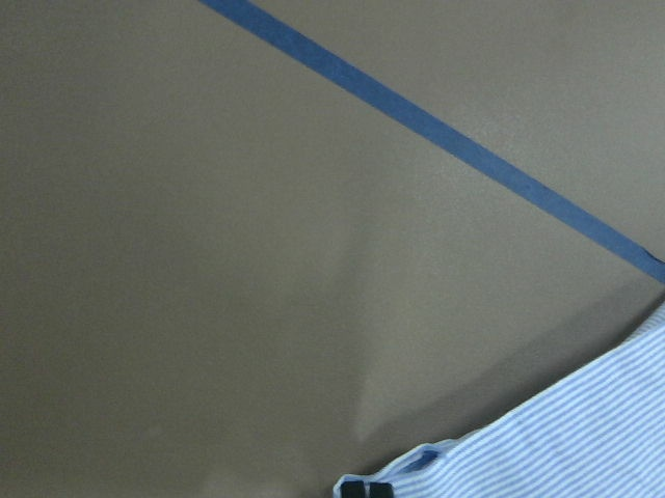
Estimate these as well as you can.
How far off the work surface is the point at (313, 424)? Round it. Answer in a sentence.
Relative to the work surface, the height of the point at (313, 424) is 0 centimeters.
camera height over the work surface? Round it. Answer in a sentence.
The lens's height over the work surface is 16 centimeters.
